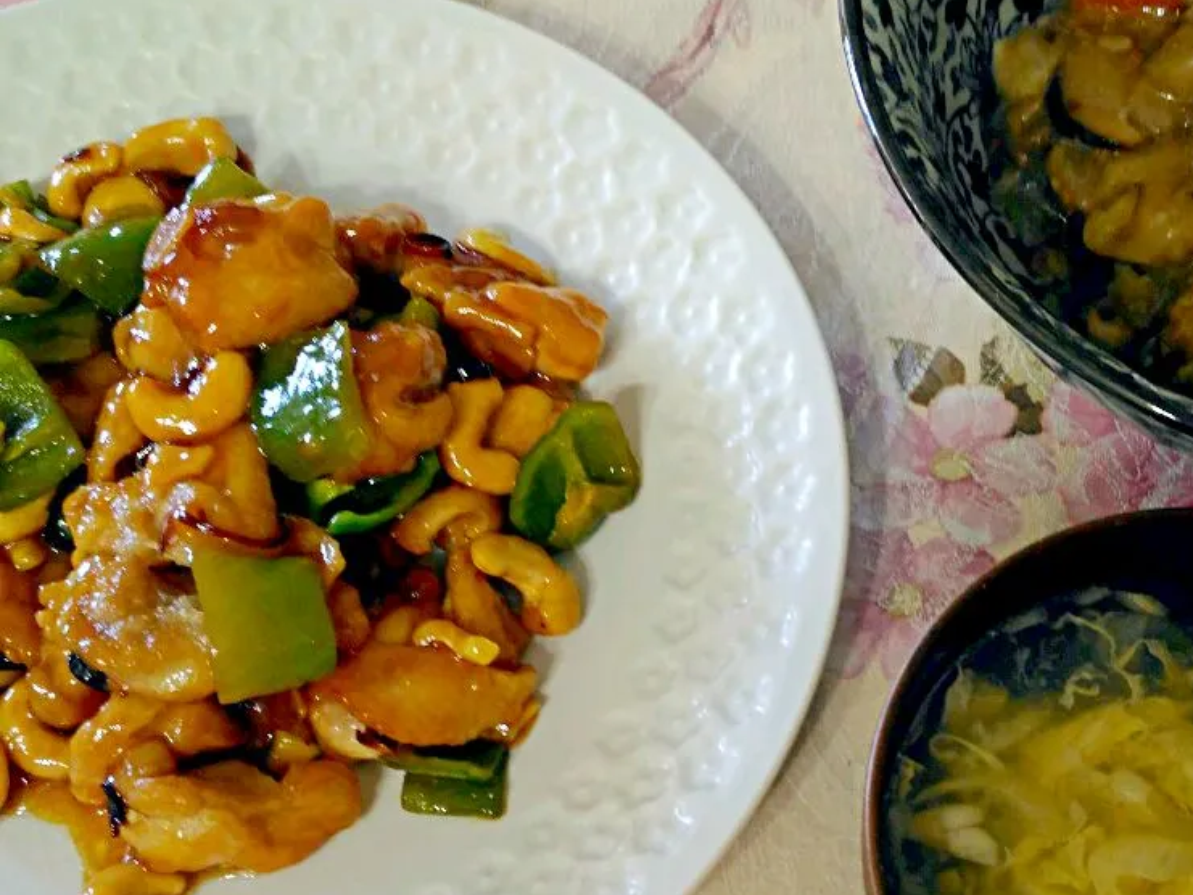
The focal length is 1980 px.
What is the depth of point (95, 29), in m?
0.422
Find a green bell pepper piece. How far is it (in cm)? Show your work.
Pixel: (311, 404)
Opposite edges: (309, 332), (313, 480)
Size in pixels = sqrt((313 - 309)^2 + (480 - 332)^2) = 148 px
Real size: about 2.8 cm
Depth = focal length * real size / size in pixels = 1980 * 2.8 / 148 = 37.5 cm
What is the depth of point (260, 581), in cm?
36.5
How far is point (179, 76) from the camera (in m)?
0.423
